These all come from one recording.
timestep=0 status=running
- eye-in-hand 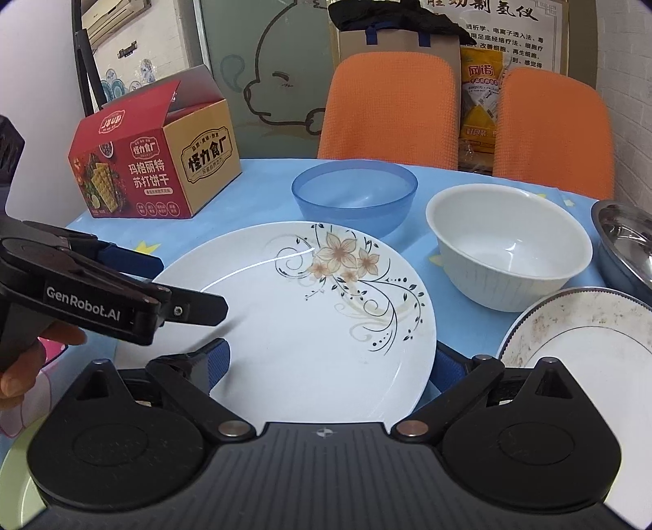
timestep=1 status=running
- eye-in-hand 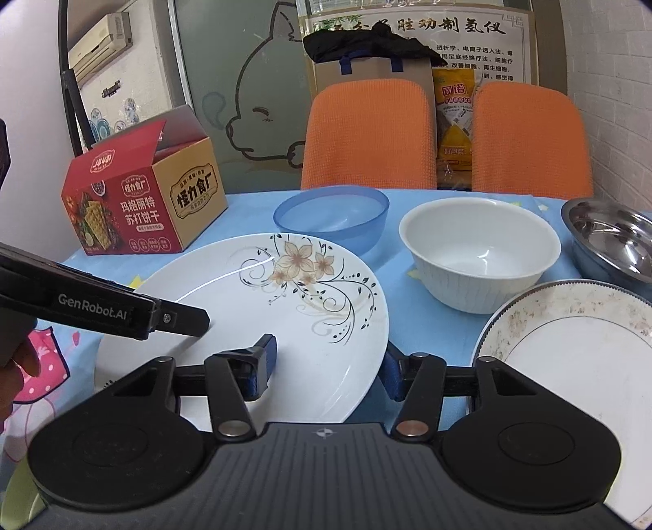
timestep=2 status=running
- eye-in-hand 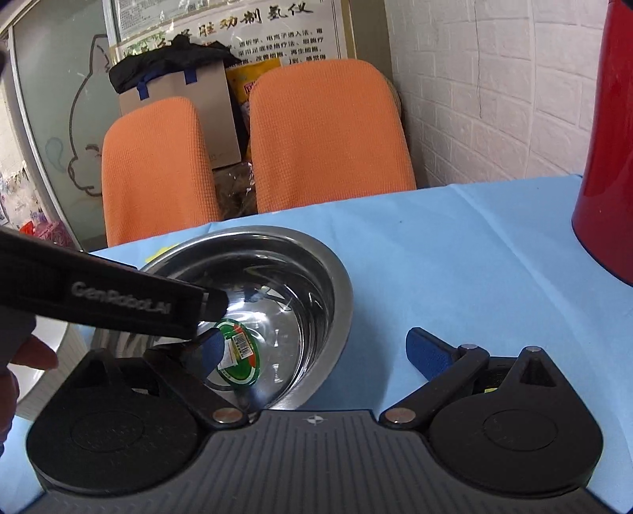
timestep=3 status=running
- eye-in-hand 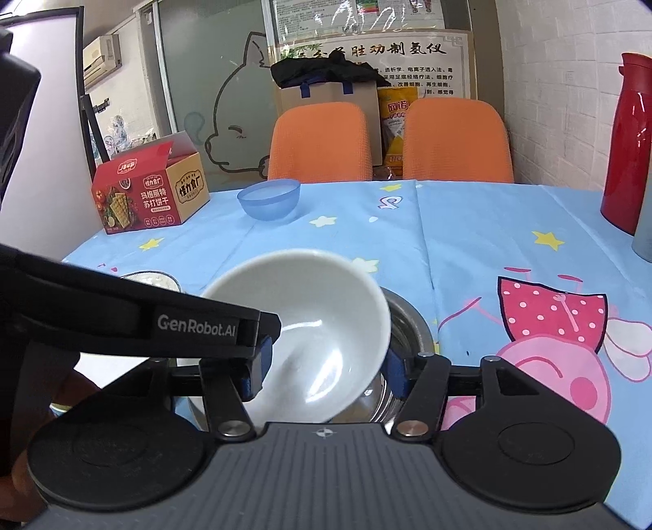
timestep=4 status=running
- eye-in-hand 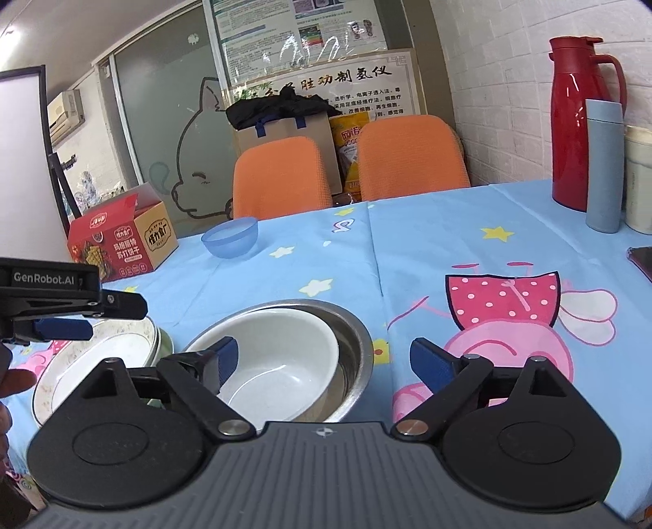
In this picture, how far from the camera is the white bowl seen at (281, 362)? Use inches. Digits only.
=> 9
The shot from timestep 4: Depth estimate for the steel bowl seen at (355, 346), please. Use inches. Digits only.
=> 7
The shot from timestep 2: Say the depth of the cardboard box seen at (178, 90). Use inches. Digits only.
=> 31
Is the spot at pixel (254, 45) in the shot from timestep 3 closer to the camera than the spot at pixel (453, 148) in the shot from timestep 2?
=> no
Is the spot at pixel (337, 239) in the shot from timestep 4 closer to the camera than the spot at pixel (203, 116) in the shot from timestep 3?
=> yes
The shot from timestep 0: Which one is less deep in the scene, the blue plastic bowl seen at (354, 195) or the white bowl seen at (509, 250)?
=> white bowl
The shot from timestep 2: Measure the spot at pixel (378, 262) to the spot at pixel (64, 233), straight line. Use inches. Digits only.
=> 72
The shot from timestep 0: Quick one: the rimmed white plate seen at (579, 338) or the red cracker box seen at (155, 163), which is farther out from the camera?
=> red cracker box
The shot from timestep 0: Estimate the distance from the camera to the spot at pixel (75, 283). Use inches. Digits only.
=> 3
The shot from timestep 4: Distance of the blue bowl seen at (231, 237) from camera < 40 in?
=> yes
